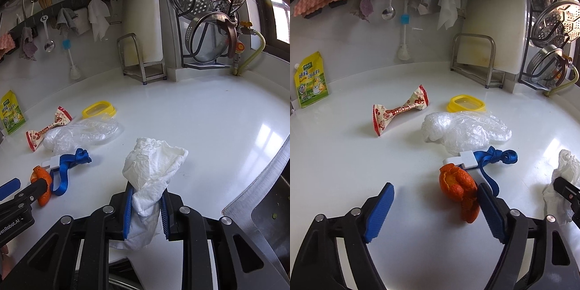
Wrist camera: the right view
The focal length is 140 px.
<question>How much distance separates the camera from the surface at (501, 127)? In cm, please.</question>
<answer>I'd say 19.6 cm.</answer>
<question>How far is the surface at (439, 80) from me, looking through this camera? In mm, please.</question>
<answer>Close to 400 mm.</answer>
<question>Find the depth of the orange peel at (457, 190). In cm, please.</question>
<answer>The camera is 10.4 cm from the orange peel at (457, 190).</answer>
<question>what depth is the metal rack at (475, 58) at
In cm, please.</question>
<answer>Its depth is about 37.4 cm.</answer>
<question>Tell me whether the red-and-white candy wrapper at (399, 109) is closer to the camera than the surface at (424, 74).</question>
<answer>yes</answer>
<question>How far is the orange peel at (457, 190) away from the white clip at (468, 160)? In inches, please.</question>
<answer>Around 2.0 in, point to point.</answer>
